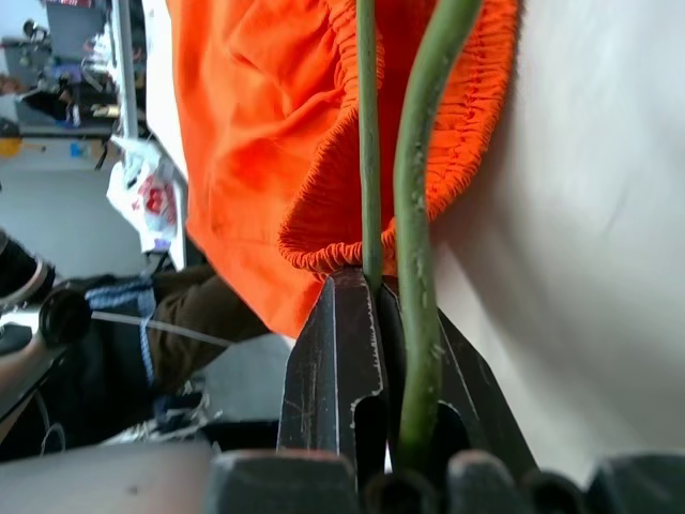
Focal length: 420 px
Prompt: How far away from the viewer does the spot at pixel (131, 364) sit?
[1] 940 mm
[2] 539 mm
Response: [1]

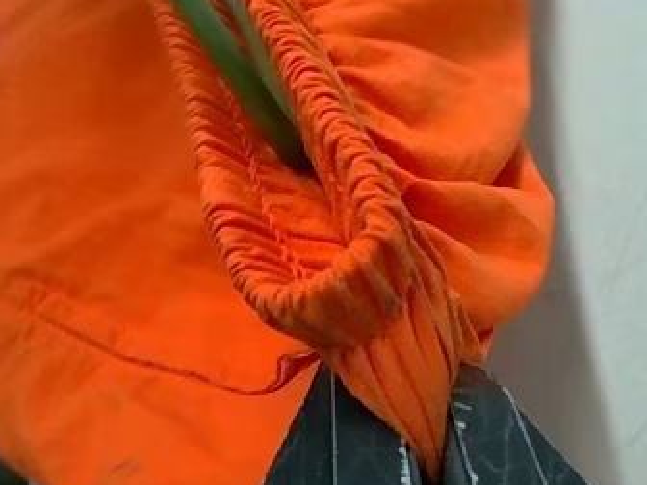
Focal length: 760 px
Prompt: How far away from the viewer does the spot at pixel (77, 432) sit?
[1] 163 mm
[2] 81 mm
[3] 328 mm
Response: [1]

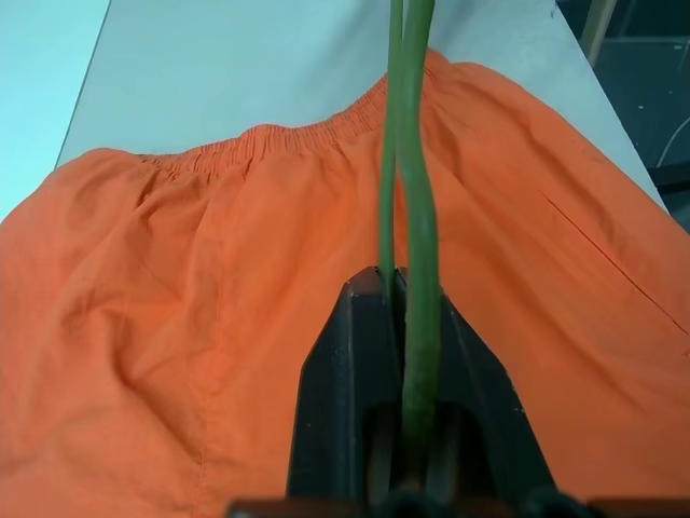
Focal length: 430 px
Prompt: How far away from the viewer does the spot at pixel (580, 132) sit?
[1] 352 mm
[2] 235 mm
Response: [2]

